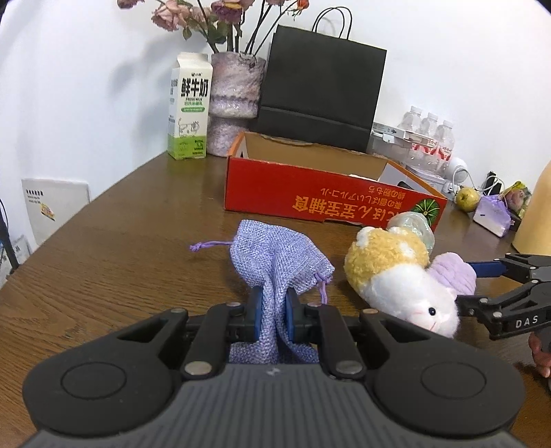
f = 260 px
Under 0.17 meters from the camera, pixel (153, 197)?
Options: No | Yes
No
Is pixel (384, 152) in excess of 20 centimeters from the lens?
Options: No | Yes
Yes
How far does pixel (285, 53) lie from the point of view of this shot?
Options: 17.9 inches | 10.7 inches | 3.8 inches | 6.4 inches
17.9 inches
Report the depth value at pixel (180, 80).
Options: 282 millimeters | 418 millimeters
418 millimeters
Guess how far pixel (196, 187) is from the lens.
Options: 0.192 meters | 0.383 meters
0.383 meters
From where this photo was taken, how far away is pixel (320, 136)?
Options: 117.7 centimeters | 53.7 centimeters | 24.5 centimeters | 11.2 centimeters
53.7 centimeters
